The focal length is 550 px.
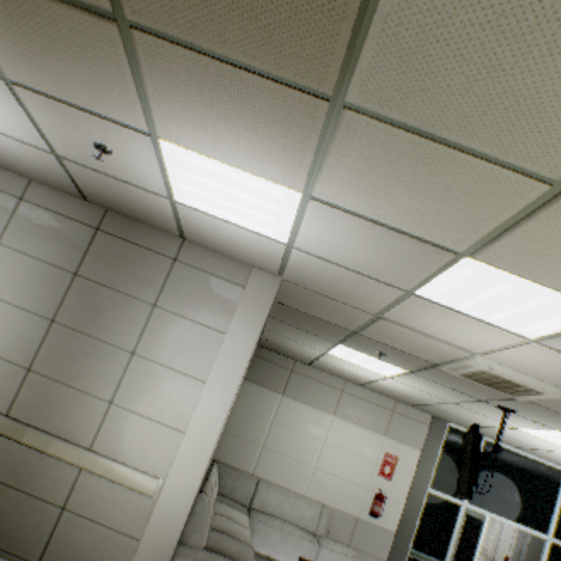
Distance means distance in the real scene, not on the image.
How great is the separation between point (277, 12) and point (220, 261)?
3393mm

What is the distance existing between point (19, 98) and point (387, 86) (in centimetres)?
260

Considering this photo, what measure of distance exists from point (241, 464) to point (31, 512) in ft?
17.7

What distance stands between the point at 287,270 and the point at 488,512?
738cm

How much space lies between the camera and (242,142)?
118 inches

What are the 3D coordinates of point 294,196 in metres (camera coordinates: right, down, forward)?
(0.07, -0.51, 3.42)

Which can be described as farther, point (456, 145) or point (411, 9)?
point (456, 145)

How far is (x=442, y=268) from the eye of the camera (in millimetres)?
3651

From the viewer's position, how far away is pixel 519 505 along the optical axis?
9.87 meters

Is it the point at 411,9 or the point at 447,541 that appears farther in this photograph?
the point at 447,541

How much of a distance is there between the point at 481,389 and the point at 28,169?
5482 millimetres

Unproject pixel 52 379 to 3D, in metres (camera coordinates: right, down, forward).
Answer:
(-2.10, 0.91, 4.84)

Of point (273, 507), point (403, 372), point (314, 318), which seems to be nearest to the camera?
point (314, 318)

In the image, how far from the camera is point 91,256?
516cm

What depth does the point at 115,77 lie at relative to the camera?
9.35ft

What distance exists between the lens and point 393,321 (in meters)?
5.21

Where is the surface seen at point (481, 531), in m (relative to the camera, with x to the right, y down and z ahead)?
(3.21, 4.06, 8.80)

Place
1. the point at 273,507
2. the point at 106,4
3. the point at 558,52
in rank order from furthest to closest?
the point at 273,507, the point at 106,4, the point at 558,52

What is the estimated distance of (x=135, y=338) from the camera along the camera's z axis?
5.00 metres

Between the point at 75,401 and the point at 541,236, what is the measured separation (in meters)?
3.97

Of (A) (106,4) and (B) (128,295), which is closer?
(A) (106,4)

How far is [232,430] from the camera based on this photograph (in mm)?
9705

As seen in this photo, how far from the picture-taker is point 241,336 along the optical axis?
5067mm
